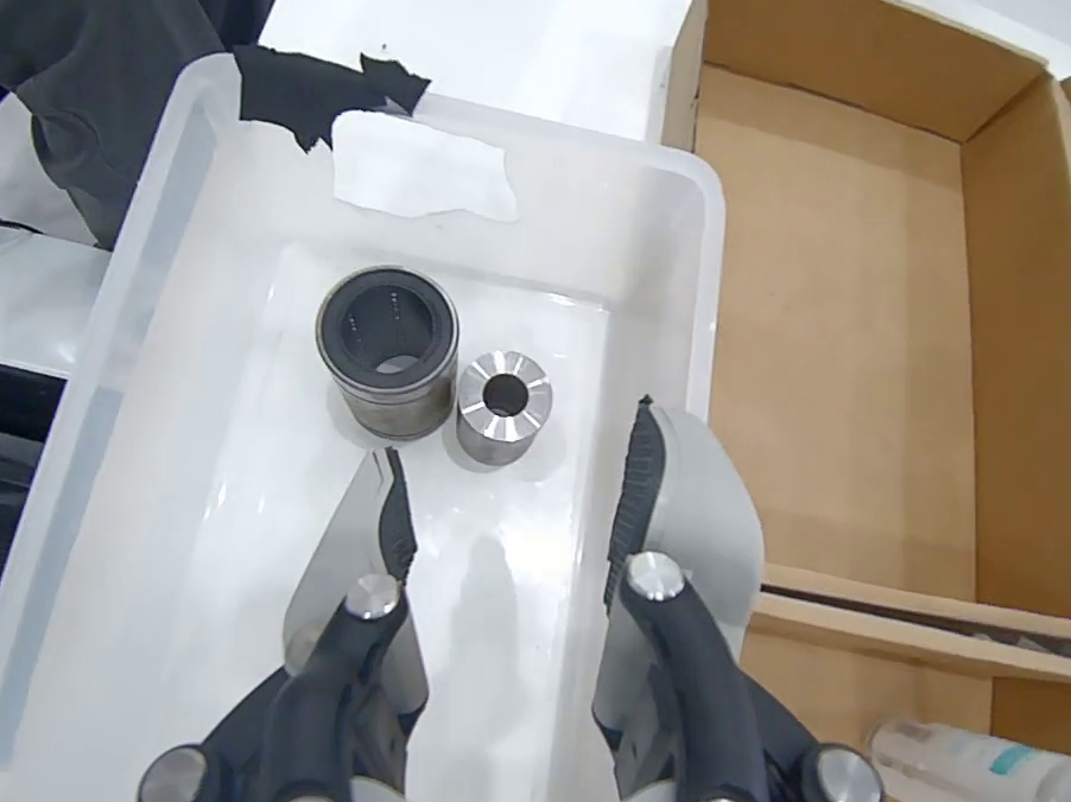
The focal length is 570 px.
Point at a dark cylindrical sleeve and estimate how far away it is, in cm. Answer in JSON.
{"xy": [388, 354], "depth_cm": 25.0}
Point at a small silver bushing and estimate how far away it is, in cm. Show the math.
Pixel: (504, 425)
Edges: (457, 406), (552, 410)
Size in pixels = sqrt((552 - 457)^2 + (410 - 406)^2) = 95 px
Actual size ≈ 3.8 cm
Depth = focal length * actual size / size in pixels = 570 * 3.8 / 95 = 22.8 cm
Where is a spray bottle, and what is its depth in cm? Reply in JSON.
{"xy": [1035, 799], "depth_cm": 18.1}
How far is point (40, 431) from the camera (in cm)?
57.1
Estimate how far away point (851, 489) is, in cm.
29.5
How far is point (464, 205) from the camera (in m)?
0.246
